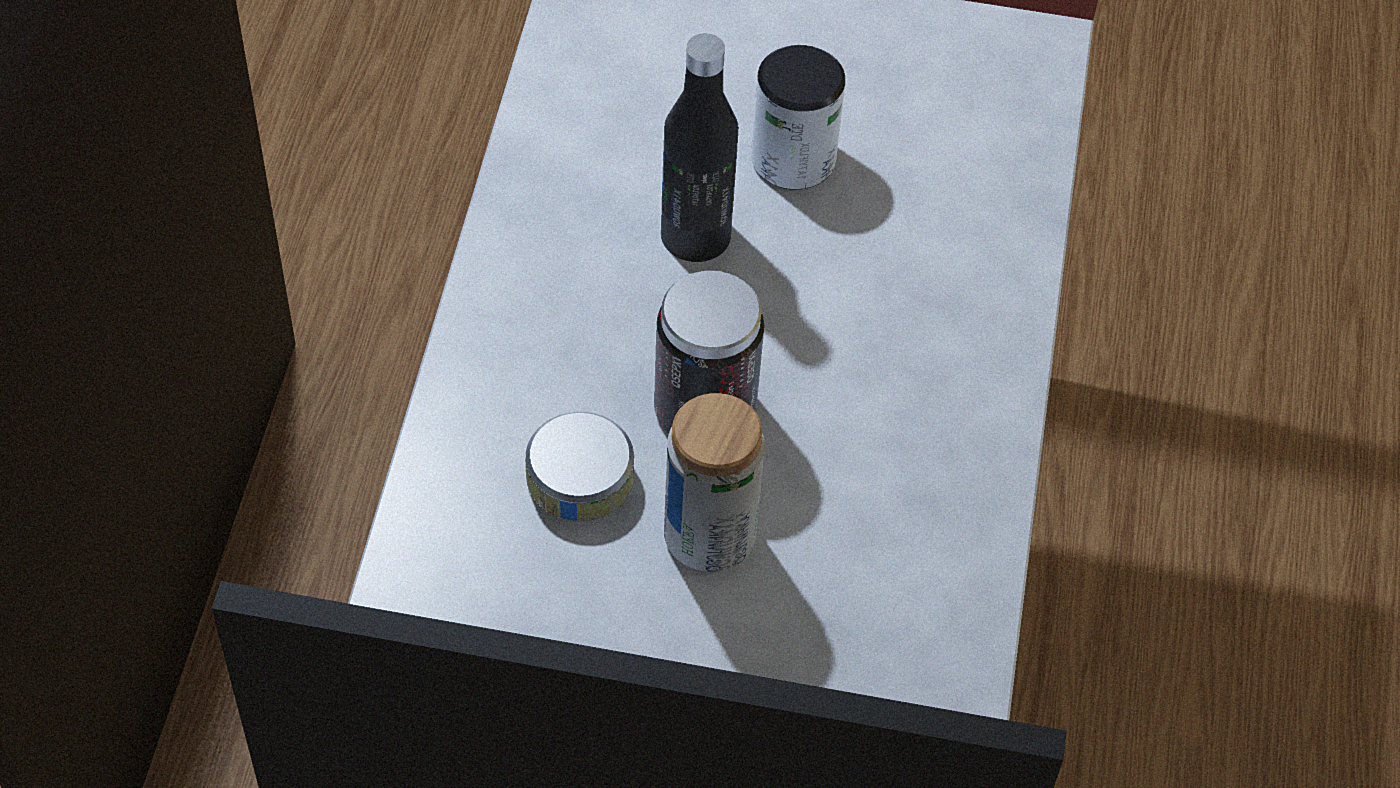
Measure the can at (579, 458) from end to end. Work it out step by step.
Actual span ≈ 8.8 cm
Opposite edges: (579, 412), (579, 520)
Apparent span = 520 − 412 = 108 px
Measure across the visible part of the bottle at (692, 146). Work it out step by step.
Actual span ≈ 5.8 cm
Opposite edges: (663, 145), (736, 149)
Apparent span = √((736 − 663)² + (149 − 145)²) = 73 px
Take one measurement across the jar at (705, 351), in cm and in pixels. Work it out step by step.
Actual span ≈ 8.0 cm
Opposite edges: (656, 350), (761, 353)
Apparent span = √((761 − 656)² + (353 − 350)²) = 105 px
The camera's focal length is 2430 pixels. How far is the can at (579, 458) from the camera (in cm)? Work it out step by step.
Depth = focal length × actual span ÷ apparent span = 2430 × 8.8 ÷ 108 = 198.0 cm
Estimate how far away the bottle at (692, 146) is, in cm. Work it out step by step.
Depth = focal length × actual span ÷ apparent span = 2430 × 5.8 ÷ 73 = 193.1 cm
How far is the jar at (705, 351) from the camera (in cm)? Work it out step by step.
Depth = focal length × actual span ÷ apparent span = 2430 × 8.0 ÷ 105 = 185.1 cm
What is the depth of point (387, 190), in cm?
305.0
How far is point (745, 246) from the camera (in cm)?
206.1
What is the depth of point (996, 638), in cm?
185.3
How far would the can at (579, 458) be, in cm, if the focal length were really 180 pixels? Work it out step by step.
Depth = focal length × actual span ÷ apparent span = 180 × 8.8 ÷ 108 = 14.7 cm
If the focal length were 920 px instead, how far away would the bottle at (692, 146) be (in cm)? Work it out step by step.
Depth = focal length × actual span ÷ apparent span = 920 × 5.8 ÷ 73 = 73.1 cm
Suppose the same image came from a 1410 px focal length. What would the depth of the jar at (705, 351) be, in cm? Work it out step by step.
Depth = focal length × actual span ÷ apparent span = 1410 × 8.0 ÷ 105 = 107.4 cm
